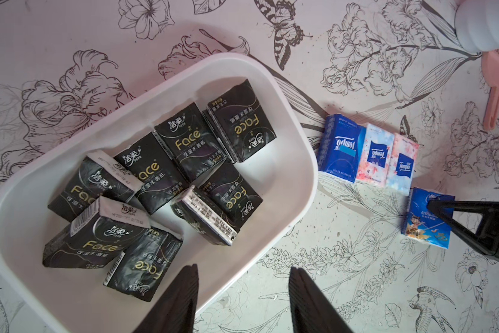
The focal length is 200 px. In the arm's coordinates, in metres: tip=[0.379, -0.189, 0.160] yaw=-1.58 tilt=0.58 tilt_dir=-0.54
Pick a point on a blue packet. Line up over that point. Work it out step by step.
Blue packet: at (343, 137)
Where the gripper would land: (212, 225)
Error right in the picture ≈ 0.165 m
Error up in the picture ≈ 0.085 m
Picture right, in the arm's axes = (cos(yaw), sin(yaw)) = (cos(-1.58), sin(-1.58)) = (-0.009, -1.000)
Picture up, in the arm's axes = (-sin(yaw), cos(yaw)) = (1.000, -0.009)
Move = error right × picture right + error up × picture up = 0.165 × (-0.009, -1.000) + 0.085 × (1.000, -0.009) = (0.084, -0.166) m
New position = tip + move = (0.379, -0.189) + (0.084, -0.166) = (0.463, -0.355) m
Length of the move = √(0.084² + (-0.166)²) = 0.186 m
Lined up before the move (within 0.02 m)? 0.186 ≥ 0.02, so no
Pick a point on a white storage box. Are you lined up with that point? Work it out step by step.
White storage box: at (93, 315)
Where the gripper would land: (212, 225)
Error right in the picture ≈ -0.094 m
Error up in the picture ≈ -0.062 m
Picture right, in the arm's axes = (cos(yaw), sin(yaw)) = (cos(-1.58), sin(-1.58)) = (-0.009, -1.000)
Picture up, in the arm's axes = (-sin(yaw), cos(yaw)) = (1.000, -0.009)
Move = error right × picture right + error up × picture up = -0.094 × (-0.009, -1.000) + (-0.062) × (1.000, -0.009) = (-0.061, 0.095) m
New position = tip + move = (0.379, -0.189) + (-0.061, 0.095) = (0.318, -0.094) m
Length of the move = √((-0.061)² + 0.095²) = 0.113 m
Lined up (within 0.02 m)? 0.113 ≥ 0.02, so no
